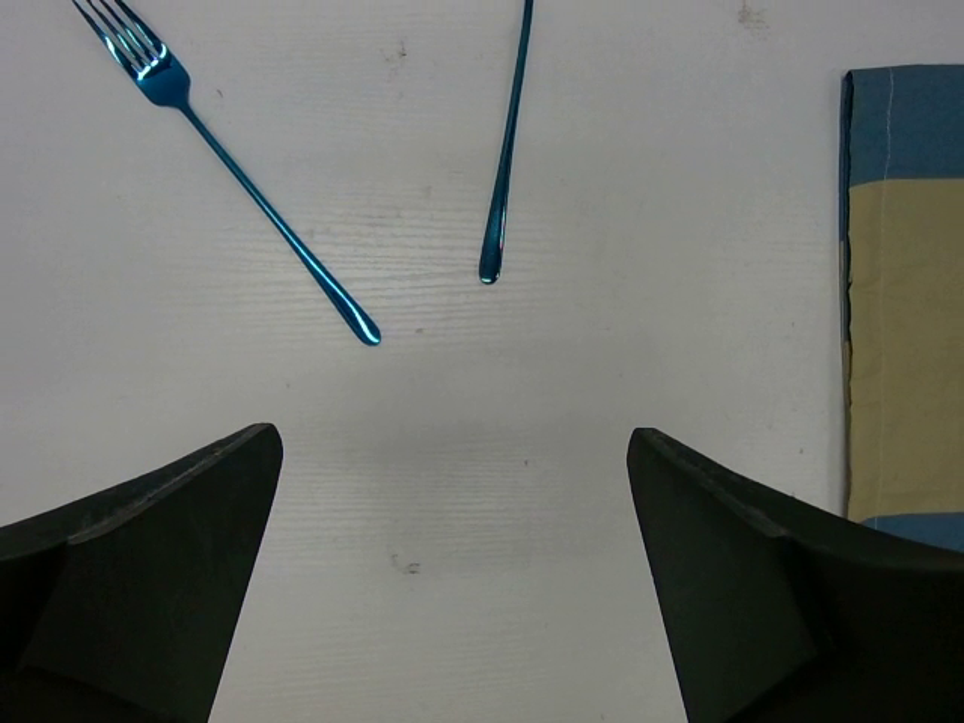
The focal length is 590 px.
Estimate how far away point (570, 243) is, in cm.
31.8
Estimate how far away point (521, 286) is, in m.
0.32
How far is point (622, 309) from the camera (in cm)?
32.3
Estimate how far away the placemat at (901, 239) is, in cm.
33.7
